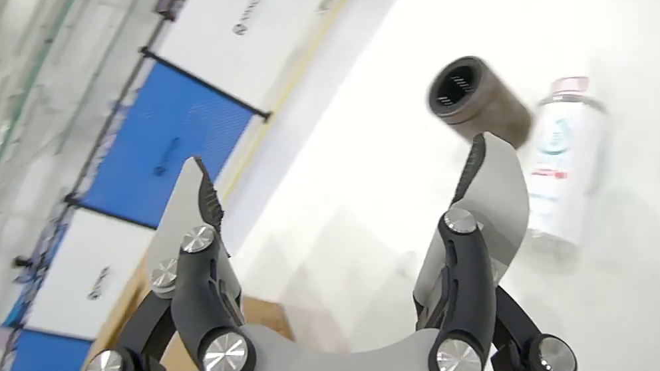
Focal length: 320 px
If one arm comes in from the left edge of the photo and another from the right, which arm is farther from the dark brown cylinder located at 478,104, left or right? left
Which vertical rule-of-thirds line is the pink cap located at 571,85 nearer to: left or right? right
